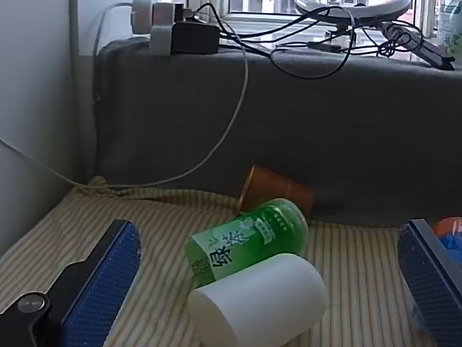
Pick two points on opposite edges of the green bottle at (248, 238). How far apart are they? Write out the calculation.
True size ≈ 12.3 cm
Edges: (187, 258), (305, 220)
Size in pixels = sqrt((305 - 187)^2 + (258 - 220)^2) = 124 px
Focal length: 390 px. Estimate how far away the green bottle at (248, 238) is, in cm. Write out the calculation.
Distance = focal length * true size / size in pixels = 390 * 12.3 / 124 = 38.7 cm
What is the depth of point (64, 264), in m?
0.353
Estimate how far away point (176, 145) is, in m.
0.522
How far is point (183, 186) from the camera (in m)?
0.531
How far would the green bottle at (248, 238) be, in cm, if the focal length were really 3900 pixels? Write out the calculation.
Distance = focal length * true size / size in pixels = 3900 * 12.3 / 124 = 386.9 cm
